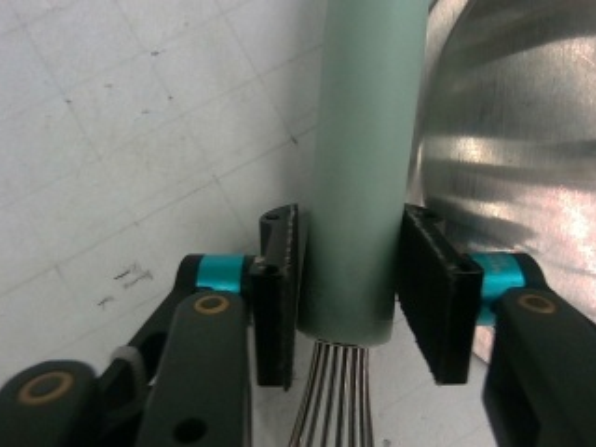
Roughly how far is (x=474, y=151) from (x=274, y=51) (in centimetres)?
6.0

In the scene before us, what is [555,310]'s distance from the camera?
0.061 metres

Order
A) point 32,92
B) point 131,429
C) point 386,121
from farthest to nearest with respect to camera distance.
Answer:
1. point 32,92
2. point 386,121
3. point 131,429

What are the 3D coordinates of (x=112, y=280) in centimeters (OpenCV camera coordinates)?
(-4.7, 1.5, 10.4)

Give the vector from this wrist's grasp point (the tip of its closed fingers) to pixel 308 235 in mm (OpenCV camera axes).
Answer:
(-9, -4, -25)

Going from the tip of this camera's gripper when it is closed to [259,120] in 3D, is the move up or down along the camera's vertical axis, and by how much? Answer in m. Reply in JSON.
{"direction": "up", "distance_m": 0.034}

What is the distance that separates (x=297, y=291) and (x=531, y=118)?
8.1 centimetres

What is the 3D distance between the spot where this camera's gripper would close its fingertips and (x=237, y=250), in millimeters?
27

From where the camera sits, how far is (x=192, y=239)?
4.16 inches

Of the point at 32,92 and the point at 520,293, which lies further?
the point at 32,92

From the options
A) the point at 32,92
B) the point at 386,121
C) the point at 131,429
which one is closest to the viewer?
the point at 131,429

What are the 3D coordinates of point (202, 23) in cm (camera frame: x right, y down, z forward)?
(-2.5, -5.2, 10.6)

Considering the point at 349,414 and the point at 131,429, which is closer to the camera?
the point at 131,429

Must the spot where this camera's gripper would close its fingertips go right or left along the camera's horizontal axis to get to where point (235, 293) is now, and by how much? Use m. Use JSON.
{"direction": "left", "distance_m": 0.021}

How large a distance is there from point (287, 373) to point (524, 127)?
8.9 centimetres

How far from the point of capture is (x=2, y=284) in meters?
0.102

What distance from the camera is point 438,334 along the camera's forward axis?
6.8 centimetres

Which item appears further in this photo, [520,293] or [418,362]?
[418,362]

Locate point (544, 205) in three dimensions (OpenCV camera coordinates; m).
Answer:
(0.067, -0.005, 0.108)

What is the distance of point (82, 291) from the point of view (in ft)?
0.339

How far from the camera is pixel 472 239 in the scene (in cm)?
11.0

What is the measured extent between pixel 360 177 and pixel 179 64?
60mm

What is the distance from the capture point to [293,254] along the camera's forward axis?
0.076m

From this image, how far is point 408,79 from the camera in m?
0.079

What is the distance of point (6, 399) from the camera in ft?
0.155

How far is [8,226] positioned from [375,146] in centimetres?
9.2

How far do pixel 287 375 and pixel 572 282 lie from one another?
0.292 feet
